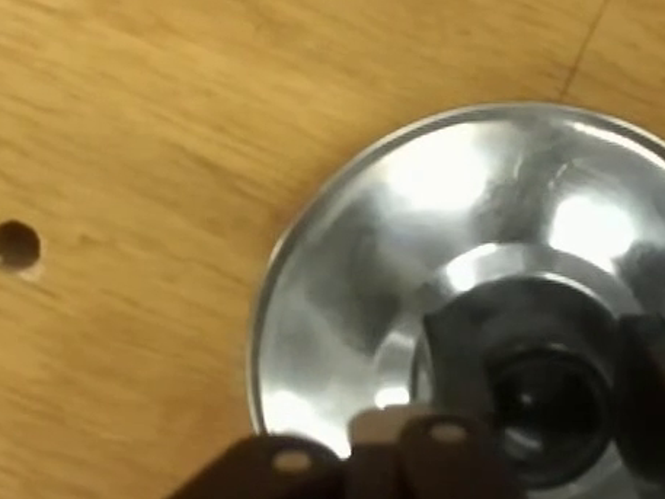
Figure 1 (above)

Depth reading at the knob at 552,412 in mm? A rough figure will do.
170mm
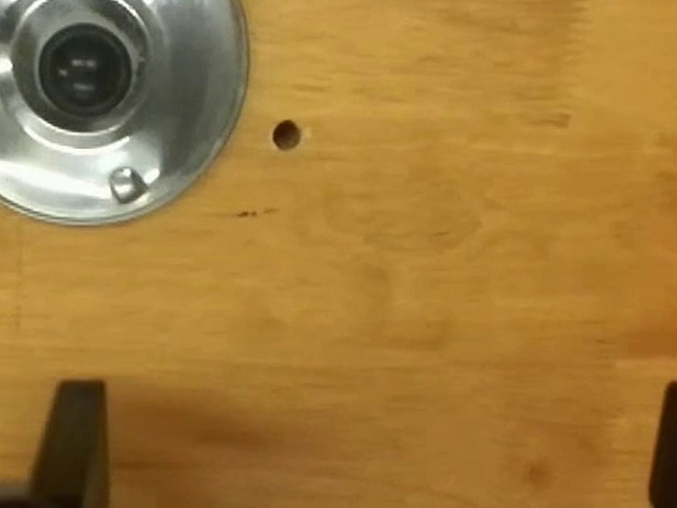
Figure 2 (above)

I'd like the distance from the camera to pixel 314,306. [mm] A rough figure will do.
331mm
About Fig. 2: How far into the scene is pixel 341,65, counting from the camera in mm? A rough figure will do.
310mm
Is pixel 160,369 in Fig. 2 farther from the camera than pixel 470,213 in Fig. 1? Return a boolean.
true
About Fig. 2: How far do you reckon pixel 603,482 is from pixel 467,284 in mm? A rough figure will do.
94mm
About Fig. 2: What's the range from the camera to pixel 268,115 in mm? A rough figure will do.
310mm
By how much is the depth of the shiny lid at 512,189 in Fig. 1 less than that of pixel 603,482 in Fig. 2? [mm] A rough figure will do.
193mm
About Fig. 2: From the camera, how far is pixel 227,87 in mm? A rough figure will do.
291mm
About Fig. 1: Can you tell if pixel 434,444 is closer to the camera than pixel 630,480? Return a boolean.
true
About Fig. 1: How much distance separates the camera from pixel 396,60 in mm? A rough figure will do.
181mm
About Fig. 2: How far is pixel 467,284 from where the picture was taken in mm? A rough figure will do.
341mm
